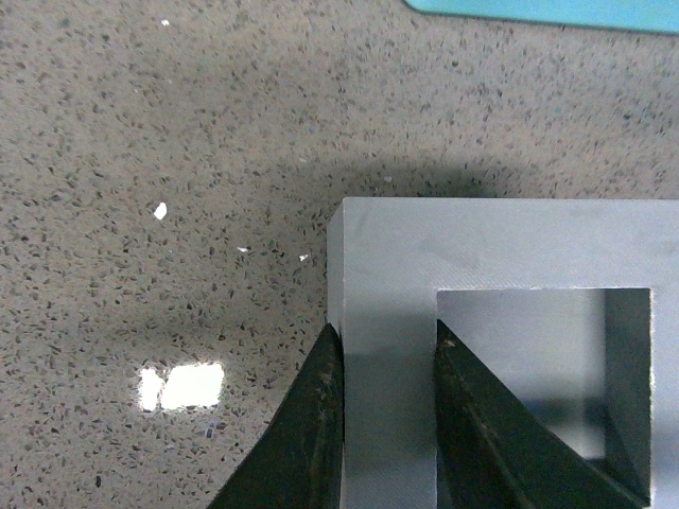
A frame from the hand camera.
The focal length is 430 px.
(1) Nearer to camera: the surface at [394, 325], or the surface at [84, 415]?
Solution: The surface at [394, 325].
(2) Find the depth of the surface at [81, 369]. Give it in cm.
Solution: 15.5 centimetres.
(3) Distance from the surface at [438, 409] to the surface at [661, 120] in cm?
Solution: 21.0 centimetres.
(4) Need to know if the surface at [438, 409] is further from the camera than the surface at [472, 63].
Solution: No.
